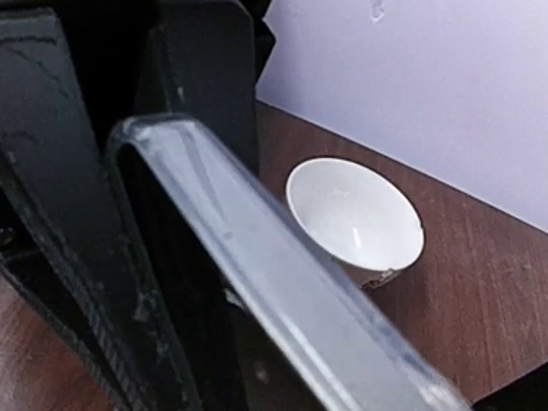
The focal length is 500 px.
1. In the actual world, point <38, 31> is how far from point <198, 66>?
26mm
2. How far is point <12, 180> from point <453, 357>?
402mm
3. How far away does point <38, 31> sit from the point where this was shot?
64mm
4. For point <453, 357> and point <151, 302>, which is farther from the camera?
point <453, 357>
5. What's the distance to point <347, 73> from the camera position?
595mm
